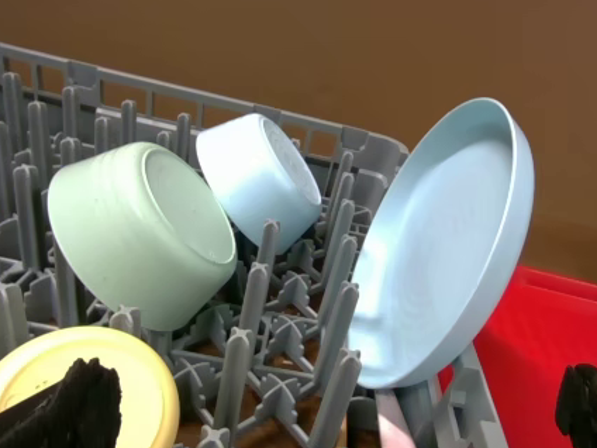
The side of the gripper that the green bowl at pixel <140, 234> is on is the left.
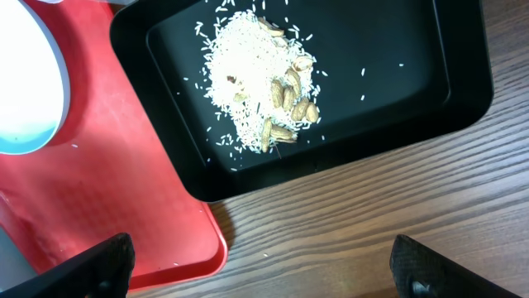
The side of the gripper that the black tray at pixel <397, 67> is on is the right.
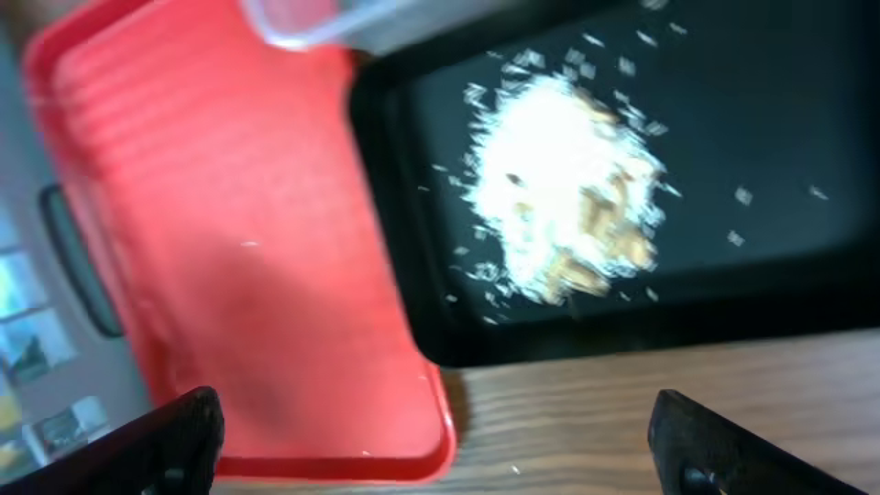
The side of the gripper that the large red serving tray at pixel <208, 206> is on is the left.
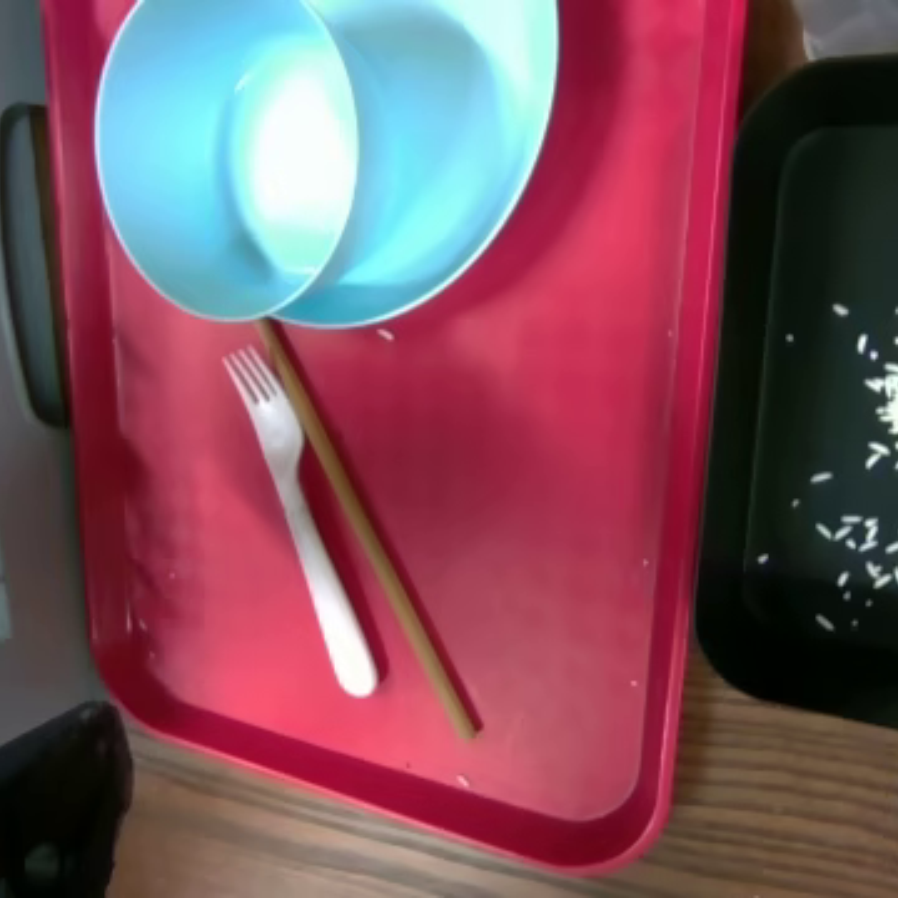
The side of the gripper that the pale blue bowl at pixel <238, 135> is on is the left.
